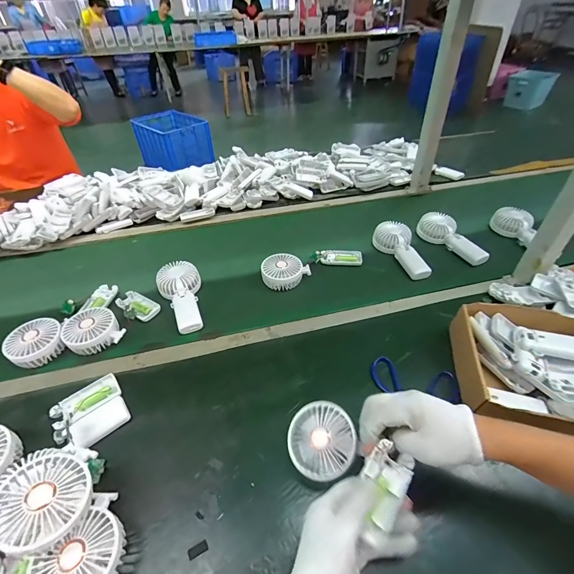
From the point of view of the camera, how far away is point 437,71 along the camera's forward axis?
0.77m

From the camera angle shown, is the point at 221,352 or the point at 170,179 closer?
the point at 221,352

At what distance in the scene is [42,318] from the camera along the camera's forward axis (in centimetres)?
58.1

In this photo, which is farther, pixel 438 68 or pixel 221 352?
pixel 438 68

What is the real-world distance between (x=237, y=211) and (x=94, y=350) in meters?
0.52

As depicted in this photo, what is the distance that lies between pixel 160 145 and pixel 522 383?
2.80 m

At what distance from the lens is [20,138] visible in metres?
1.07

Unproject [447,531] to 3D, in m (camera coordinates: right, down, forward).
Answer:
(0.209, 0.319, 0.415)

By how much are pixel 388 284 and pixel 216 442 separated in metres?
0.47

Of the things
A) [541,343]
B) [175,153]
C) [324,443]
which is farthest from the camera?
[175,153]

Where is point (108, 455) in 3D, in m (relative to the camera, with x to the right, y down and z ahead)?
(-0.248, 0.234, 0.443)

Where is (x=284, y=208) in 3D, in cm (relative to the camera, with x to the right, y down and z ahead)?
(-0.8, -23.1, 94.1)

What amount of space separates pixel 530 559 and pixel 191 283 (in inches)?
26.10

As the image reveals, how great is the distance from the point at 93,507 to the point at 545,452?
500 millimetres

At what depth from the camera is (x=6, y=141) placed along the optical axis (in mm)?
1046

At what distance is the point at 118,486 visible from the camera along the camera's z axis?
0.41 metres

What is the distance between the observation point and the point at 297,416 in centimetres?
43.1

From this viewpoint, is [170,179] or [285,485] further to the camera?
[170,179]

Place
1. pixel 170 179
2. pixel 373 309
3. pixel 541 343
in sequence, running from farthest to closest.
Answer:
pixel 170 179 → pixel 373 309 → pixel 541 343

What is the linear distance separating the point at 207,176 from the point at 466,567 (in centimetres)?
104.4

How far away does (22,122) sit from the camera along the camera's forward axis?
41.84 inches

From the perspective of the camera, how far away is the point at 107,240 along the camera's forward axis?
830mm

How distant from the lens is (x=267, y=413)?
1.585 ft
